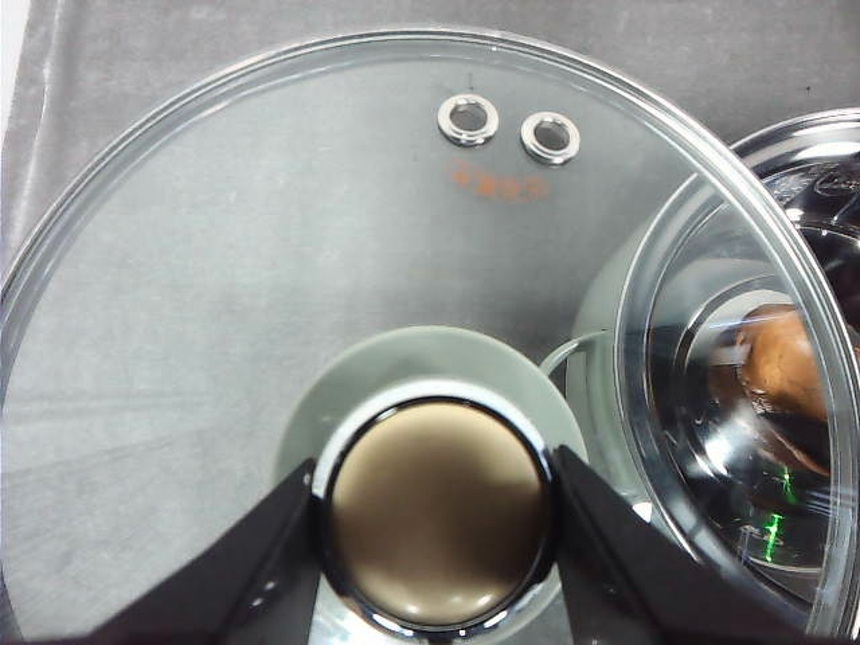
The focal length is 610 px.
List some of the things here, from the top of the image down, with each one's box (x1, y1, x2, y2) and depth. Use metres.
brown round food: [736, 305, 828, 422], 0.323 m
light green mug: [274, 327, 587, 642], 0.120 m
brown round food: [331, 402, 548, 626], 0.106 m

